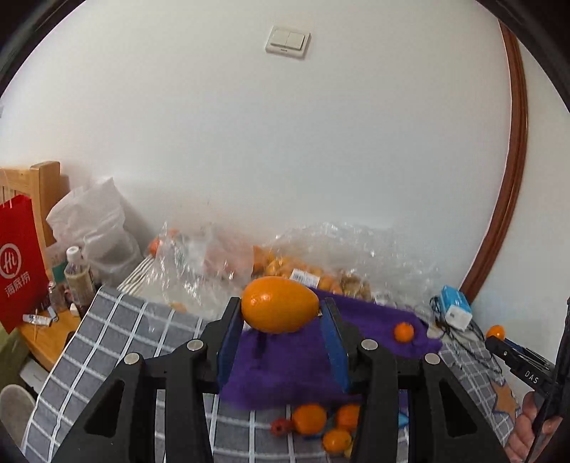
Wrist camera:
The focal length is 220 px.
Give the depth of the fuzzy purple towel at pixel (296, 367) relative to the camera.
26.4 cm
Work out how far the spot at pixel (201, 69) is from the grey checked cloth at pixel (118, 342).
54.0 cm
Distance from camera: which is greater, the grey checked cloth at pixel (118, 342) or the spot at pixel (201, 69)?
the spot at pixel (201, 69)
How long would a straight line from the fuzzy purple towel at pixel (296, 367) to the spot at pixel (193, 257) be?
23.1 cm
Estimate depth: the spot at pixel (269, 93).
38.1 cm
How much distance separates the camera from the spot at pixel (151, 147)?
41.9 cm
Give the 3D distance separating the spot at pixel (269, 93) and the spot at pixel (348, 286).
45.0 cm
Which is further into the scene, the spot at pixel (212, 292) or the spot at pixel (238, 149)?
the spot at pixel (238, 149)
